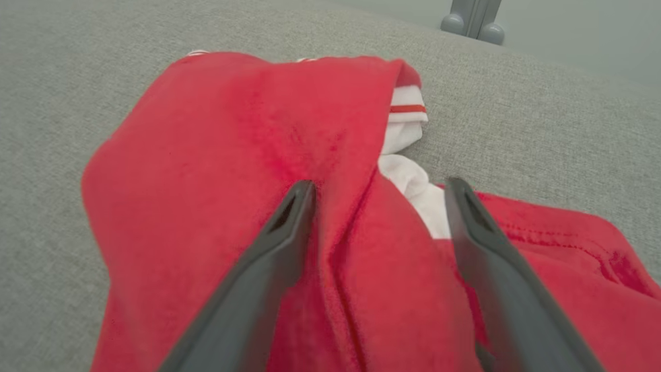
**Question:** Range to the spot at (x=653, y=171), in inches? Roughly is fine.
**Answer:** That's 7 in.

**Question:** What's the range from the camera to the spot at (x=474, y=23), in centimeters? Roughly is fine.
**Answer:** Close to 52 cm.

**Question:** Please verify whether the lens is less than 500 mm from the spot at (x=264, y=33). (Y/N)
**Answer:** Y

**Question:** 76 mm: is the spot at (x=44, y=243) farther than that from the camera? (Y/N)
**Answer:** Y

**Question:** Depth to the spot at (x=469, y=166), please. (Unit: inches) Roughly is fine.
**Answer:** 7 in.

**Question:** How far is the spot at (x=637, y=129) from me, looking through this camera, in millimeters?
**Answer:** Maybe 204 mm.

